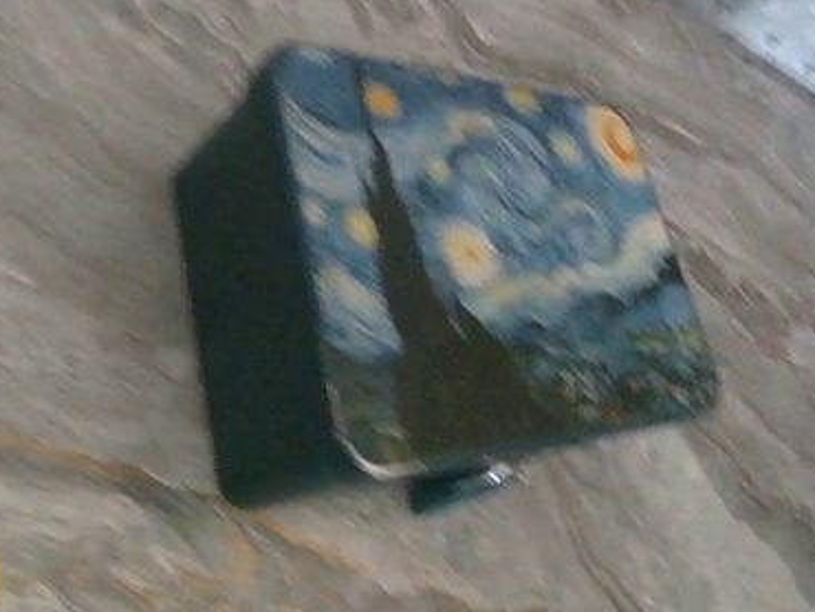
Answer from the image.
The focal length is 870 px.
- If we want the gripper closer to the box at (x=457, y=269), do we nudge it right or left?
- right
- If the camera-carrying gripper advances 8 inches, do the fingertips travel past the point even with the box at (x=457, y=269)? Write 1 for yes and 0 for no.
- 1
